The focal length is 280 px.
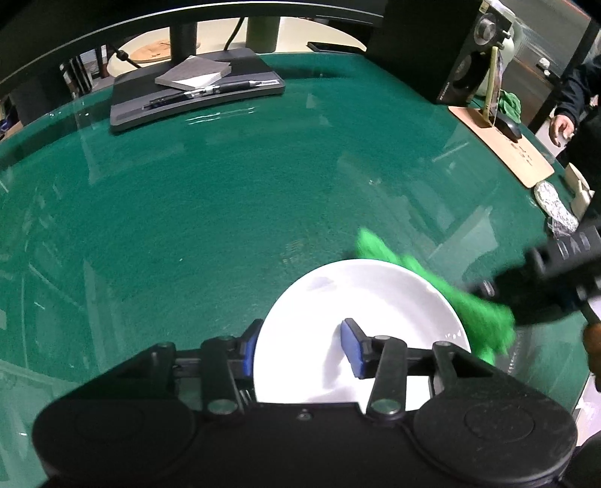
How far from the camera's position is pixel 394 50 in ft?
1.27

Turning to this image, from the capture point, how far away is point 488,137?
0.37 meters

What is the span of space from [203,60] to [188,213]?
10.10 inches

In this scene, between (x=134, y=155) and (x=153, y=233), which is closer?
(x=153, y=233)

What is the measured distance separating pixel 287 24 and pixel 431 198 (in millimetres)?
833

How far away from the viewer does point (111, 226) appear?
18.2 cm

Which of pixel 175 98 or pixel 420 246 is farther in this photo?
pixel 175 98

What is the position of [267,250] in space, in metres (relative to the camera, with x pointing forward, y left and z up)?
(0.194, 0.026, 0.005)

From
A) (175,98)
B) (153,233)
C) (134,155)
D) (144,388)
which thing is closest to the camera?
(144,388)

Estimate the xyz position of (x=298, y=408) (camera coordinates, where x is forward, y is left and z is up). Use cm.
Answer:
(6.1, 0.1, -3.6)

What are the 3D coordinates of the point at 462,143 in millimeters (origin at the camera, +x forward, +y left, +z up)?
(338, -233, 170)

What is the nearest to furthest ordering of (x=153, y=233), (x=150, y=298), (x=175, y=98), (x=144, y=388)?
(x=144, y=388), (x=150, y=298), (x=153, y=233), (x=175, y=98)

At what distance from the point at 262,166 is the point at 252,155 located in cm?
1.7

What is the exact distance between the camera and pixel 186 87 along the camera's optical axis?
26.0 centimetres

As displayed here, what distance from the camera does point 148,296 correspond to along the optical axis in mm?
163

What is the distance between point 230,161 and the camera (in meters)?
0.23

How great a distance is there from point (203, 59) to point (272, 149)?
20.5cm

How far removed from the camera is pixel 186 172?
0.718ft

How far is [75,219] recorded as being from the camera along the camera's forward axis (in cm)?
17.8

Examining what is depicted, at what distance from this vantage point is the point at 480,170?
0.31 metres

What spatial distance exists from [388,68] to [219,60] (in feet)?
1.02

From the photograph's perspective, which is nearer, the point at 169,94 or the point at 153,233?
the point at 153,233

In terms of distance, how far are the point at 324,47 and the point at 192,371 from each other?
724 millimetres
